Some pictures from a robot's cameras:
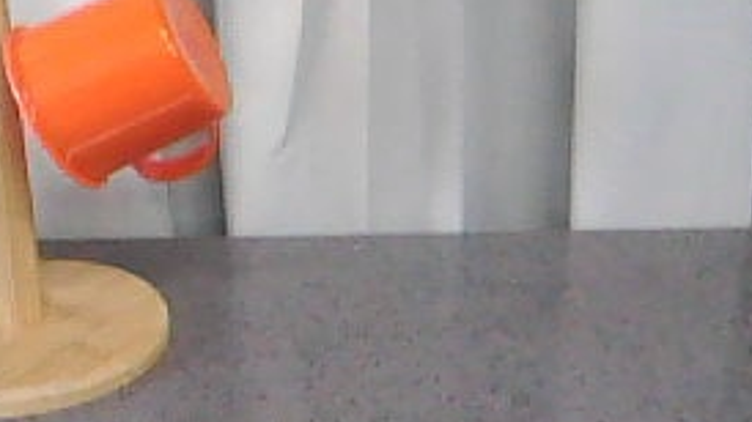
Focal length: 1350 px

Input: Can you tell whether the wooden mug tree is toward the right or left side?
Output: left
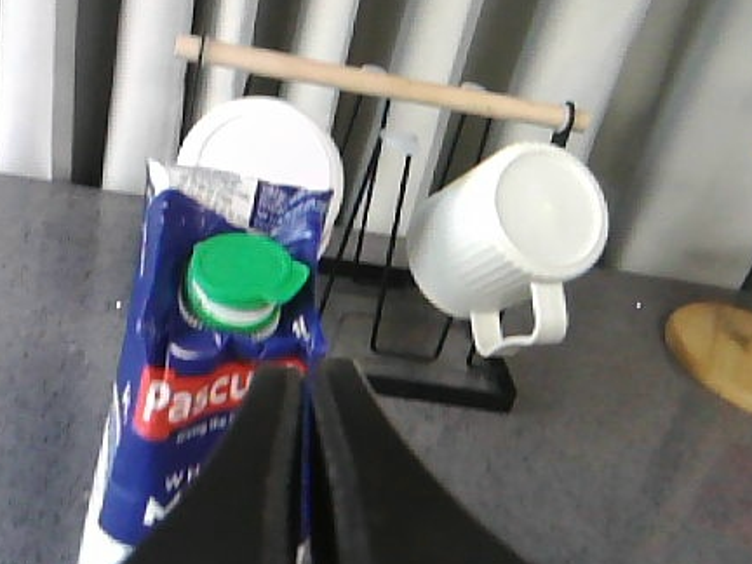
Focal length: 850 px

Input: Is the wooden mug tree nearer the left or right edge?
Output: right
